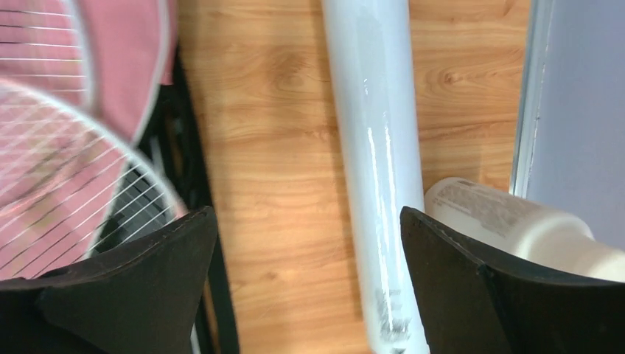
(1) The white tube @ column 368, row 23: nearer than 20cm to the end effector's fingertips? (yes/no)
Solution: yes
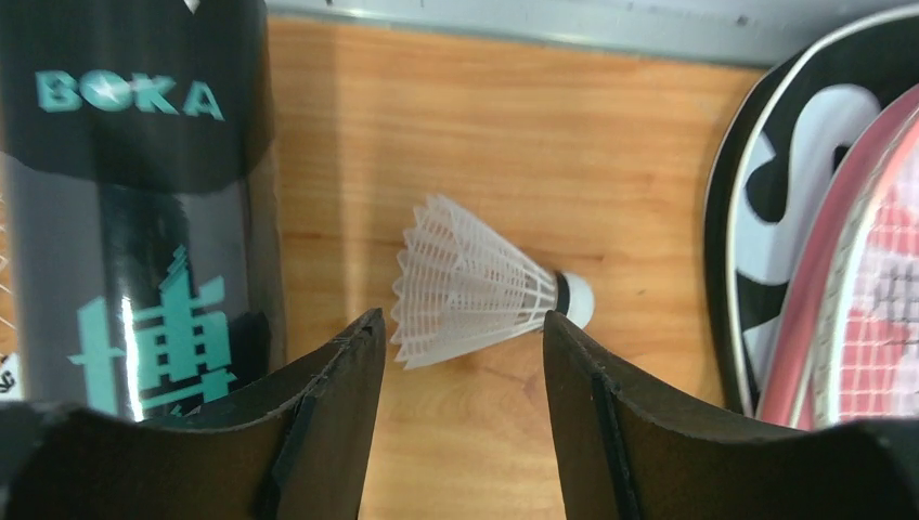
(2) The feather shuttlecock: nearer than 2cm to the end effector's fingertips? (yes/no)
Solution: no
